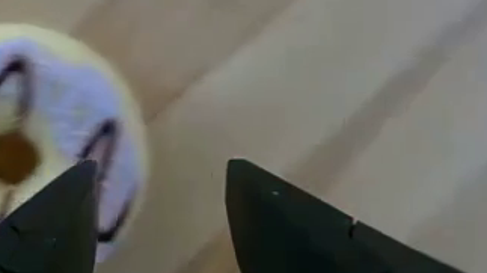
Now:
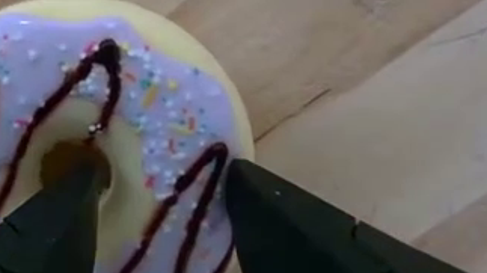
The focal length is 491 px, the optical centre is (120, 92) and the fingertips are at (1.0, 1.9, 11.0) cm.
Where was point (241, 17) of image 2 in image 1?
[128, 21]
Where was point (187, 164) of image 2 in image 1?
[88, 138]
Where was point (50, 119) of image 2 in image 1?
out of view
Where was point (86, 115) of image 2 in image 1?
[11, 111]
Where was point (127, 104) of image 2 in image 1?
[39, 100]
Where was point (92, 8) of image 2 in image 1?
[4, 32]
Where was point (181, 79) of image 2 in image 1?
[77, 76]
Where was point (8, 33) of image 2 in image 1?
out of view
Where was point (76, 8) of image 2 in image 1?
out of view
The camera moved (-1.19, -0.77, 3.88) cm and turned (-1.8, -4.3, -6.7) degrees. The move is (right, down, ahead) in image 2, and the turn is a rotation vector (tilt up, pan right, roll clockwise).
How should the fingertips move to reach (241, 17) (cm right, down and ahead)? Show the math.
In image 1: (128, 21)
Lens distortion: small
Without the rotation = (128, 21) rotated by (1.8, 4.3, 6.7) degrees = (174, 8)
Parallax in x = 174 - 241 = -67 px
Pixels from centre = 174 - 120 = 54 px
Depth = (focal length · move right - pixels from centre · move ahead) / parallax = (491 · (-1.19) - 54 · 3.88) / (-67) = (-584.29 - 209.52) / (-67) = -793.81 / (-67) = 11.8 cm
Right of the camera = (x - centre x) · depth / focal length = (241 - 120) · 11.8 / 491 = 2.9 cm
Down from the camera = (y - centre y) · depth / focal length = (17 - 92) · 11.8 / 491 = -1.8 cm
From the fingertips = (right, down, depth) - fingertips = (2.9, -1.8, 11.8) - (1.0, 1.9, 11.0) = (1.9, -3.7, 0.8) cm
Would the fingertips close on that exact spot? no
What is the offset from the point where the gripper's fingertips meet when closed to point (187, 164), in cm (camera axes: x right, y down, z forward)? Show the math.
In image 1: (88, 138)
Lens distortion: small
Without the rotation = (88, 138) rotated by (1.8, 4.3, 6.7) degrees = (121, 121)
Parallax in x = 121 - 187 = -66 px
Pixels from centre = 121 - 120 = 1 px
Depth = (focal length · move right - pixels from centre · move ahead) / parallax = (491 · (-1.19) - 1 · 3.88) / (-66) = (-584.29 - 3.88) / (-66) = -588.17 / (-66) = 8.9 cm
Right of the camera = (x - centre x) · depth / focal length = (187 - 120) · 8.9 / 491 = 1.2 cm
Down from the camera = (y - centre y) · depth / focal length = (164 - 92) · 8.9 / 491 = 1.3 cm
From the fingertips = (right, down, depth) - fingertips = (1.2, 1.3, 8.9) - (1.0, 1.9, 11.0) = (0.2, -0.6, -2.1) cm
Would the fingertips close on that exact spot? maybe
